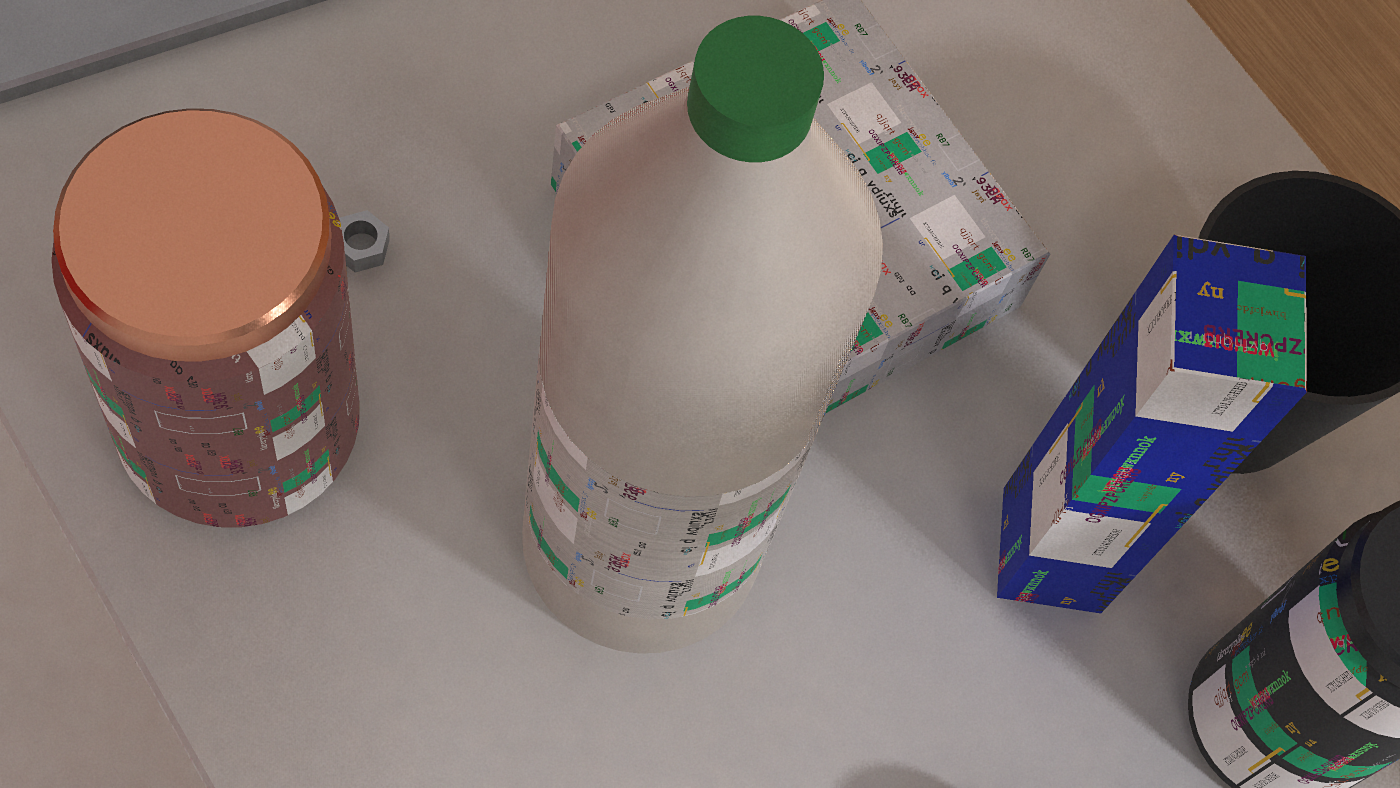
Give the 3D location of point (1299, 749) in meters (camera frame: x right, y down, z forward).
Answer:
(0.198, 0.117, 0.677)

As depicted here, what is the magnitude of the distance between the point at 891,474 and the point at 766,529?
0.416 feet

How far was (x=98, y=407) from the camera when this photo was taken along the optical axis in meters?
0.748

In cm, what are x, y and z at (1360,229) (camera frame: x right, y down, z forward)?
(24.0, -6.0, 74.4)

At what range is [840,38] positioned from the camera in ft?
2.609

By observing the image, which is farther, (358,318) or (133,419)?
(358,318)

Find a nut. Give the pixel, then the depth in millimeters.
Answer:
[366,227], 785 millimeters

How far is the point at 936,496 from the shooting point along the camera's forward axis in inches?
30.36

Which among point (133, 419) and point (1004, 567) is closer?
point (133, 419)

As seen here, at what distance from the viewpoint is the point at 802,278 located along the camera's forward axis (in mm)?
509

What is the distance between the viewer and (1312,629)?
2.082ft

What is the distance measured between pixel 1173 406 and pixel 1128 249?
241 mm

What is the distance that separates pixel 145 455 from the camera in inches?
26.90

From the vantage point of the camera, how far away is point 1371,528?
62.0 cm

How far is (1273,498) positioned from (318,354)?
0.372 metres

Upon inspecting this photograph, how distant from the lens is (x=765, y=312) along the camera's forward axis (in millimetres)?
510

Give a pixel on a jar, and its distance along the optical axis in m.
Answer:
(211,313), 0.604 m

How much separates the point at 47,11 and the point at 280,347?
0.258 meters

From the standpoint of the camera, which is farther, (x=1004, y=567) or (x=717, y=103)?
(x=1004, y=567)
